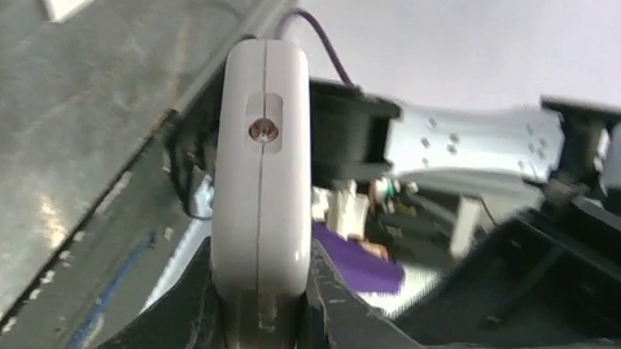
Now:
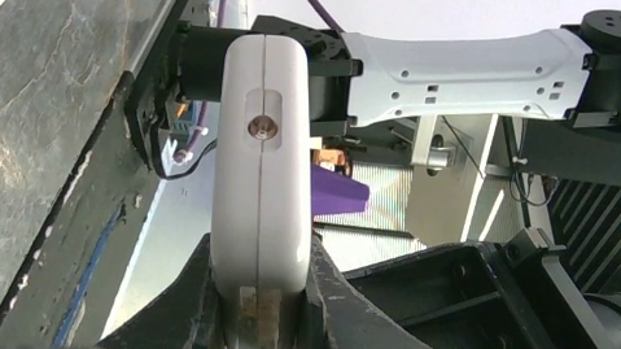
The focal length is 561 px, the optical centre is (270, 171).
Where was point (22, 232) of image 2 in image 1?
[54, 229]
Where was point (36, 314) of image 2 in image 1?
[54, 314]
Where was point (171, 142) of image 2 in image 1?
[208, 187]
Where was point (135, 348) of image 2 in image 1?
on the gripper
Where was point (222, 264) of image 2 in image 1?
on the gripper
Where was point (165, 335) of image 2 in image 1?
on the gripper
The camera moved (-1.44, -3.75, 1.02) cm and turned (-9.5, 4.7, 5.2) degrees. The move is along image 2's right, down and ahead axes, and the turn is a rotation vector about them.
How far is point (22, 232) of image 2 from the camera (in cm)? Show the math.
Match in image 1: (54, 229)
Lens distortion: small
Corrected for the turn = (54, 229) rotated by (9.5, -4.7, -5.2) degrees = (3, 158)
Parallax in y = 158 - 232 = -74 px
Pixels from centre = 158 - 171 = -13 px
Depth = (focal length × move down - pixels from centre × move ahead) / parallax = (561 × (-3.75) - (-13) × 1.02) / (-74) = (-2103.75 - (-13.26)) / (-74) = -2090.49 / (-74) = 28.2 cm
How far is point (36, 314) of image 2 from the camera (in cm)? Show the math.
Match in image 1: (54, 314)
Lens distortion: small
Corrected for the turn = (54, 314) rotated by (9.5, -4.7, -5.2) degrees = (17, 242)
Parallax in y = 242 - 314 = -72 px
Pixels from centre = 242 - 171 = 71 px
Depth = (focal length × move down - pixels from centre × move ahead) / parallax = (561 × (-3.75) - 71 × 1.02) / (-72) = (-2103.75 - 72.42) / (-72) = -2176.17 / (-72) = 30.2 cm
